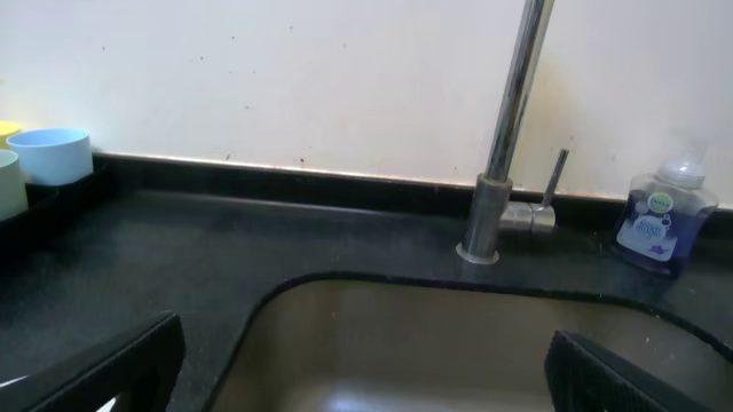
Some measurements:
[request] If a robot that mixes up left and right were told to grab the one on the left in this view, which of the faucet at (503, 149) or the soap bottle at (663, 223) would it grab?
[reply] the soap bottle
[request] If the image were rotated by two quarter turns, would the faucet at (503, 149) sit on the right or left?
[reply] left
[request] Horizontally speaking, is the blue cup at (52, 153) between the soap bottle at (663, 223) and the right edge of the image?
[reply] no
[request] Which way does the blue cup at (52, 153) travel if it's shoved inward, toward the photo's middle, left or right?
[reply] right
